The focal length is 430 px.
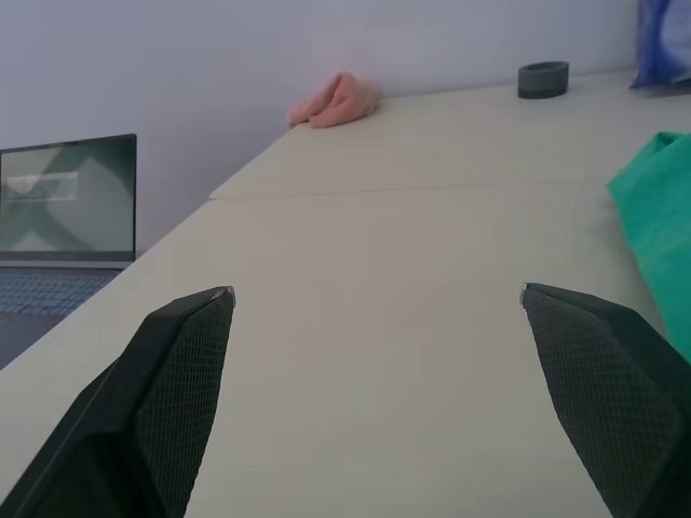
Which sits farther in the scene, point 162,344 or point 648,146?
point 648,146

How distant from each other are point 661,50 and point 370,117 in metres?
0.374

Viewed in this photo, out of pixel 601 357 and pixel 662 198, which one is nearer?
pixel 601 357

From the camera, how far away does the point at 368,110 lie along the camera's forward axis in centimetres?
68.0

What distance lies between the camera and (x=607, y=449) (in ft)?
0.232

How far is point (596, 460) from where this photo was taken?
0.243 ft

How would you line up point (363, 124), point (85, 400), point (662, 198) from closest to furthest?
1. point (85, 400)
2. point (662, 198)
3. point (363, 124)

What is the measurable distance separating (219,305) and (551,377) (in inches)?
2.88

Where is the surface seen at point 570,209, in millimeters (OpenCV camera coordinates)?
(166, -38, 314)

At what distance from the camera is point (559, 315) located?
8.6 centimetres

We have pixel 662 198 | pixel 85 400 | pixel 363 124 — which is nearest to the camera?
pixel 85 400

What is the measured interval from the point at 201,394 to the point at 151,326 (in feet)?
0.052

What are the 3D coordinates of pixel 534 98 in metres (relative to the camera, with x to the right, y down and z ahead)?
(0.259, -0.223, 0.581)

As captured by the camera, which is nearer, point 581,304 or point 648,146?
point 581,304

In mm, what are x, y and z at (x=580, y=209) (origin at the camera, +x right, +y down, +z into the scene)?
(172, -37, 311)

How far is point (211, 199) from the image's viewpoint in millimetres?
526

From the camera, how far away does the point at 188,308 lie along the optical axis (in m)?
0.080

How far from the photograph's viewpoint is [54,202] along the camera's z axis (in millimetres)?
792

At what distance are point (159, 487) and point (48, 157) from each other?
34.99 inches

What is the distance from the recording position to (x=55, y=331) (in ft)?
1.062

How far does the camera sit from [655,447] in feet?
0.197

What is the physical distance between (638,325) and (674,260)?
17.3 centimetres
